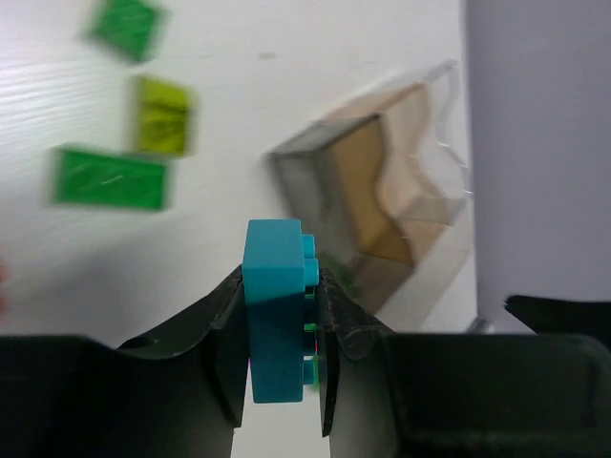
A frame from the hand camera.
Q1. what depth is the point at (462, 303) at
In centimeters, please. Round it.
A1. 67 cm.

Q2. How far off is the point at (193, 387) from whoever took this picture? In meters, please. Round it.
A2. 0.06 m.

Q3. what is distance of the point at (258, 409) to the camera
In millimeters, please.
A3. 340 mm.

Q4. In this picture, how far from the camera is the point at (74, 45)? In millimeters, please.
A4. 210 mm.

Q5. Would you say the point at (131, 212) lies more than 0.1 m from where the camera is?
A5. Yes.

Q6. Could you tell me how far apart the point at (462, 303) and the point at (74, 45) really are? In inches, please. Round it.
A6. 26 in.

